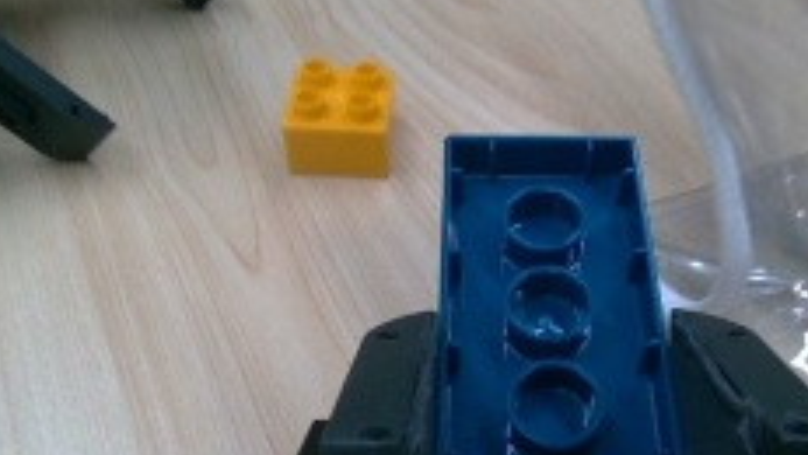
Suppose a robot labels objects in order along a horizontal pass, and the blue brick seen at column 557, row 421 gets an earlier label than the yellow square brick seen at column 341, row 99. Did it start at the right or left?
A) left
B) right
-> B
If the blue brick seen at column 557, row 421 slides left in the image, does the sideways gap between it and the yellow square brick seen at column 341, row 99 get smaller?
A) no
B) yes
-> B
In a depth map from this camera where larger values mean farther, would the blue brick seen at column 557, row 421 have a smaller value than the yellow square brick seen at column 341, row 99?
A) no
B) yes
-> B
